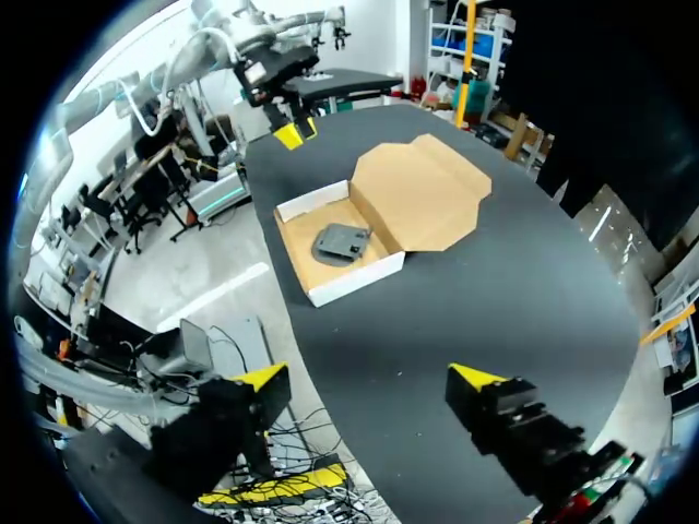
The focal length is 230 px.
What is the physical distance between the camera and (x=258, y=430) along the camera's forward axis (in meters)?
0.066

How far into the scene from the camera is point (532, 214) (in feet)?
1.364

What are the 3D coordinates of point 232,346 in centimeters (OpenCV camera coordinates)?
(-64.9, 32.5, 94.6)

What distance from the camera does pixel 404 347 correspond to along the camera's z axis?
11.46 inches

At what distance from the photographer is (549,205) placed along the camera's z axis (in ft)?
1.432

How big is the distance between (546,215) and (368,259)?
462 millimetres

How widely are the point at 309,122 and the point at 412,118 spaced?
549 mm

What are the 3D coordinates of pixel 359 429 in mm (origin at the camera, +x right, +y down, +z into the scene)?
(-7, 186, 240)

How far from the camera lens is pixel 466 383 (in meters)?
0.080

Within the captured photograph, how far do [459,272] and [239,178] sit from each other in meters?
1.665

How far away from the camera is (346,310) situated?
32.1cm

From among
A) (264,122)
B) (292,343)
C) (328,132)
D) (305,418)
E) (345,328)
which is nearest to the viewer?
(345,328)

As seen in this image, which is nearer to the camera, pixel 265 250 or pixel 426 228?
pixel 426 228

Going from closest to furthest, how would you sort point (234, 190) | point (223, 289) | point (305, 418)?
point (305, 418) → point (223, 289) → point (234, 190)

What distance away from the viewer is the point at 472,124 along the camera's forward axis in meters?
2.080

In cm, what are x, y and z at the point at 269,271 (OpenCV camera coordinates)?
(-57.1, -5.1, 127.6)

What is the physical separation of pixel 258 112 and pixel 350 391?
313.6cm

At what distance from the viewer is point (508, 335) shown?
0.288 metres

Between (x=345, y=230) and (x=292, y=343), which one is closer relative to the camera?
(x=345, y=230)

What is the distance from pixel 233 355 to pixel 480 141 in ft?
4.420

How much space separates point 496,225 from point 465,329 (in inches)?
9.29

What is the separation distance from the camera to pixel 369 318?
12.36 inches

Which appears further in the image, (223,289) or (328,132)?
(223,289)
